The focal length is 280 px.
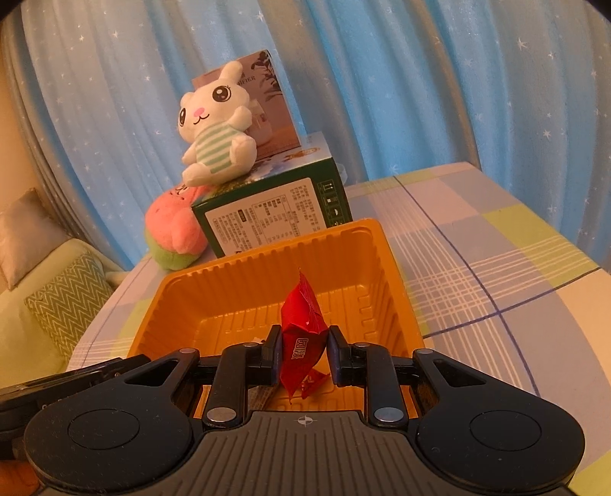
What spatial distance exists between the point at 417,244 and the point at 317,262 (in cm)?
14.1

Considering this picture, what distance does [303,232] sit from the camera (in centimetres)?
38.5

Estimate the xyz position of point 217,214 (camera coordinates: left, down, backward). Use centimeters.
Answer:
(11.9, -6.7, -37.2)

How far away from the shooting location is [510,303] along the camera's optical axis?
0.226 m

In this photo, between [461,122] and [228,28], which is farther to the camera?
[228,28]

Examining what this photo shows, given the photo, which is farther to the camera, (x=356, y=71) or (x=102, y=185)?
(x=102, y=185)

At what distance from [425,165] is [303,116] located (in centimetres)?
31.4

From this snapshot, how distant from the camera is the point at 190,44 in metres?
0.537

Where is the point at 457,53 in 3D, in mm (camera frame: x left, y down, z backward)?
(-318, -437, -409)

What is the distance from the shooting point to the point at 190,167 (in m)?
0.357

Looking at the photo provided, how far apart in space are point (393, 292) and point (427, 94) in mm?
518

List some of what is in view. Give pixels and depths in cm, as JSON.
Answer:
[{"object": "red snack packet", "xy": [301, 336], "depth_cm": 12.5}]

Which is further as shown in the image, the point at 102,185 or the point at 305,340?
the point at 102,185

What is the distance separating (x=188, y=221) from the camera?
1.438ft

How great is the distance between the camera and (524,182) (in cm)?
53.8

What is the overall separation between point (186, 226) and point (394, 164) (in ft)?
1.641

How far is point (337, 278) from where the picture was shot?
314 mm

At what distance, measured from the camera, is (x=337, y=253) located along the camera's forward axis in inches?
11.79
